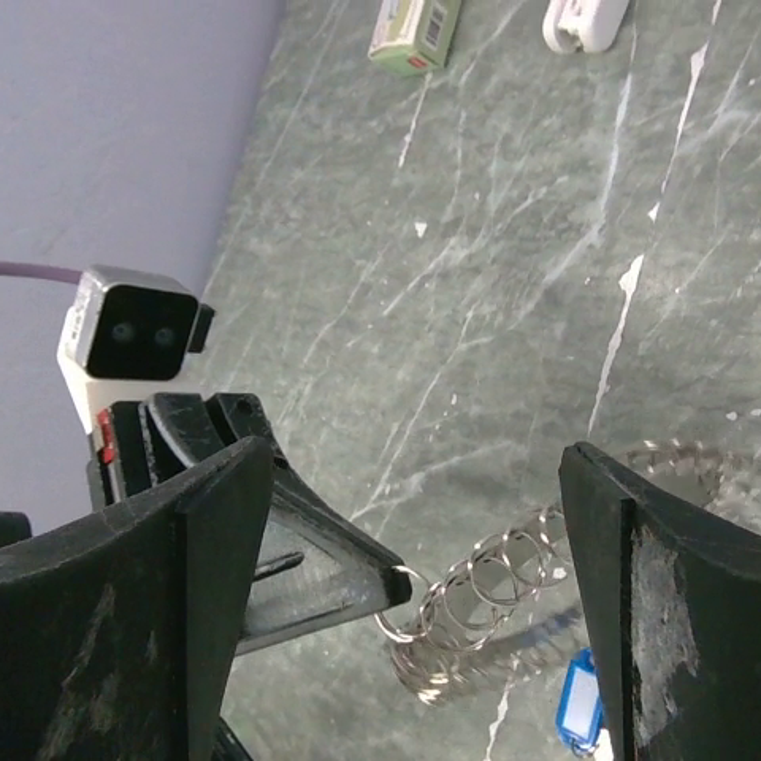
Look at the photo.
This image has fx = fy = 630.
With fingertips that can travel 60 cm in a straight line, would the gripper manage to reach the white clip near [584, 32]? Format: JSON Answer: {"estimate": true}
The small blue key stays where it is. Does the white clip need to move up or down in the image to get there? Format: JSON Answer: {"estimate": "down"}
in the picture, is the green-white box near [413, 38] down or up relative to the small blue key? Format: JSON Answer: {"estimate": "up"}
